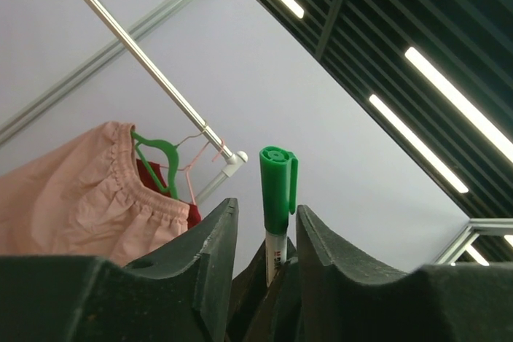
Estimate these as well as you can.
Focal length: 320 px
Question: What depth does the camera see the green cap at (x=277, y=160) at?
A. 64 millimetres B. 116 millimetres
Answer: B

Question: Compute the lateral displacement of the green cap at (x=277, y=160) from the center of the fingertips. A rough figure will do.
Answer: 5 millimetres to the right

